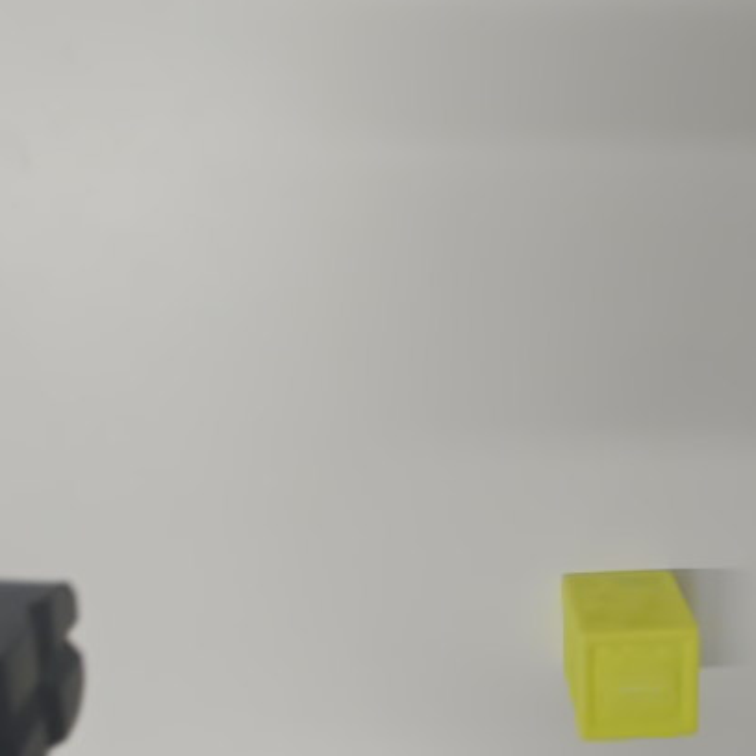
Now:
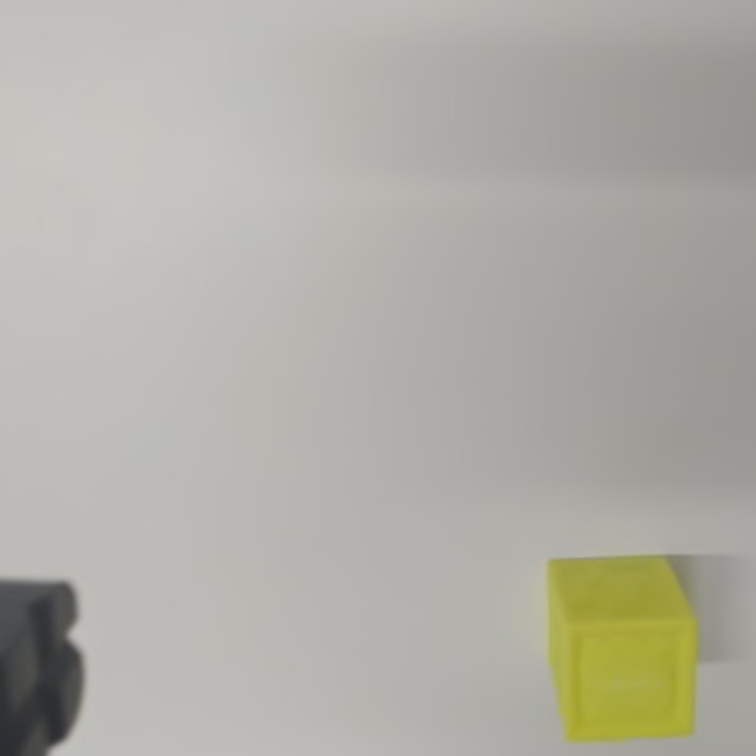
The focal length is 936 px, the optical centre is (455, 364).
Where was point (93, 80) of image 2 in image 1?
[146, 148]
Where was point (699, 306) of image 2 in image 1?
[697, 342]
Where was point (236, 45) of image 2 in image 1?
[275, 114]
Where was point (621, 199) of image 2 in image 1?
[625, 246]
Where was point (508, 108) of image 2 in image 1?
[521, 166]
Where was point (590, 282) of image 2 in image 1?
[597, 321]
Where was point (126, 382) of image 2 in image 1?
[175, 418]
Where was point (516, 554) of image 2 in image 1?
[532, 570]
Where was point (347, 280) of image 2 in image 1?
[376, 323]
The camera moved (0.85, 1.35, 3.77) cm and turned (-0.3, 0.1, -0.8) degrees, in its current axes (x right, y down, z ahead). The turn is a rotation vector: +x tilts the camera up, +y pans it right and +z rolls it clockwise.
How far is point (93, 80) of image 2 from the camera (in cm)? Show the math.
Same point in image 1: (146, 148)
Lens distortion: small
Corrected for the turn = (146, 148) rotated by (0.3, -0.1, 0.8) degrees = (147, 138)
Parallax in y = 138 - 80 = 58 px
Pixels from centre = 138 - 364 = -226 px
Depth = (focal length * move down - pixels from centre * move ahead) / parallax = (936 * 1.35 - (-226) * 3.77) / 58 = (1263.6 - (-852.02)) / 58 = 2115.62 / 58 = 36.5 cm
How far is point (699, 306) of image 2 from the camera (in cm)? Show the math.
Same point in image 1: (697, 342)
Lens distortion: small
Corrected for the turn = (697, 342) rotated by (0.3, -0.1, 0.8) degrees = (696, 340)
Parallax in y = 340 - 306 = 34 px
Pixels from centre = 340 - 364 = -24 px
Depth = (focal length * move down - pixels from centre * move ahead) / parallax = (936 * 1.35 - (-24) * 3.77) / 34 = (1263.6 - (-90.48)) / 34 = 1354.08 / 34 = 39.8 cm
